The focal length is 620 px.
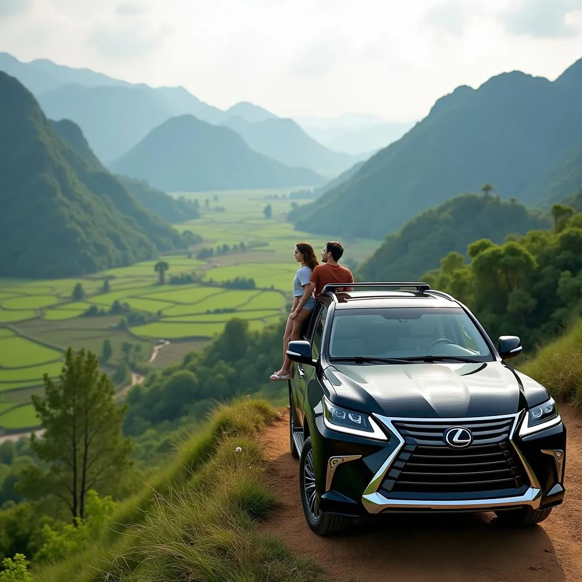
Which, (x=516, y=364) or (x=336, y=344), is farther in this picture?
(x=516, y=364)

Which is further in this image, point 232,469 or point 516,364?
point 516,364

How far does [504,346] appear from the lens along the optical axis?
5.75m

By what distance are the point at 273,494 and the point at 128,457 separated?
2418 centimetres

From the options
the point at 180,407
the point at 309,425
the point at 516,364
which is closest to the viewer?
the point at 309,425

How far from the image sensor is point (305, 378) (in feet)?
20.3

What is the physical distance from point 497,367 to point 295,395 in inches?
90.5

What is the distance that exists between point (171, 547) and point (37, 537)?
25803 mm

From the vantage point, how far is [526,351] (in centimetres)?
3816

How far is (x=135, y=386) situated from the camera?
74812 millimetres

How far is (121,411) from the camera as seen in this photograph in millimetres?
27719

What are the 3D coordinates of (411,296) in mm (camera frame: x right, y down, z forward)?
(1299, 64, 6691)

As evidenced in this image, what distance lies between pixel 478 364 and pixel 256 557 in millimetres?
2517

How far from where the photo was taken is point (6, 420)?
6844cm

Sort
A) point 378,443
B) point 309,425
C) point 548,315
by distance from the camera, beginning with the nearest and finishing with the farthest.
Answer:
point 378,443, point 309,425, point 548,315

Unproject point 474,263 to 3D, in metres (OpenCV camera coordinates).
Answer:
(13.96, -2.10, 47.16)

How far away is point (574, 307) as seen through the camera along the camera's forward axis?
3784 cm

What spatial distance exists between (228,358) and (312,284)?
7066 centimetres

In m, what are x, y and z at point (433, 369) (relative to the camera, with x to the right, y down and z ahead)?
(1.23, 0.67, 5.35)

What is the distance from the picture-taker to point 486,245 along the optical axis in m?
49.7

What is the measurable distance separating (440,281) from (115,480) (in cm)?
3861

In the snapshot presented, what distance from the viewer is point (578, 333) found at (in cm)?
1002

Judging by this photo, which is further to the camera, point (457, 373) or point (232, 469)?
point (232, 469)
